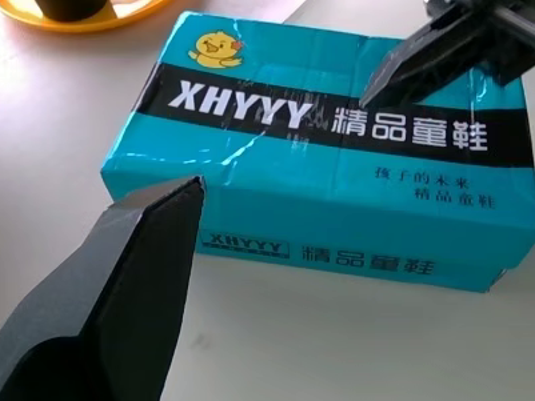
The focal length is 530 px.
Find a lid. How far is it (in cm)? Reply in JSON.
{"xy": [311, 181], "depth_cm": 27.3}
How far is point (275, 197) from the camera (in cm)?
27.5
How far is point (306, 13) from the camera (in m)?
0.49
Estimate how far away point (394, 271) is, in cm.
32.4
